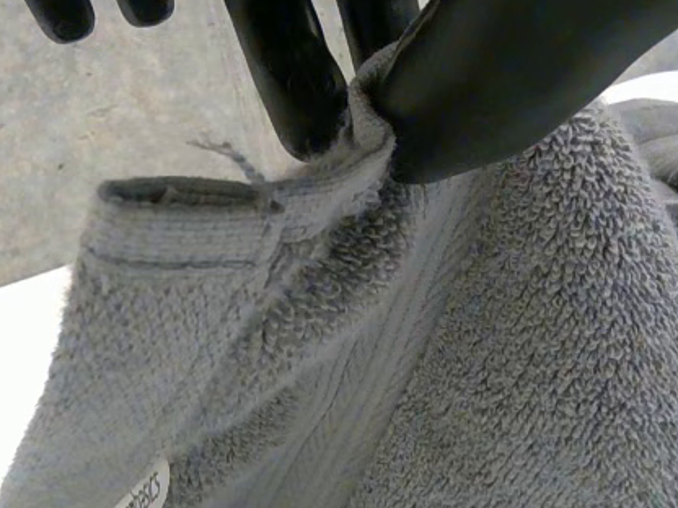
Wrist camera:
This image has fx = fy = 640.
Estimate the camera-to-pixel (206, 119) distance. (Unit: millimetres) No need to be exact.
692 millimeters from the camera.
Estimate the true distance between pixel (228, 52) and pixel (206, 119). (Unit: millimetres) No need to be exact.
Somewhere around 77 millimeters.
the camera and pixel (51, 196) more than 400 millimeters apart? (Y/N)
Y.
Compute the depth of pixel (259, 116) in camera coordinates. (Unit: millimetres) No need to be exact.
718 millimeters.
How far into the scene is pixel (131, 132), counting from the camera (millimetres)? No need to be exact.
661 millimeters from the camera.
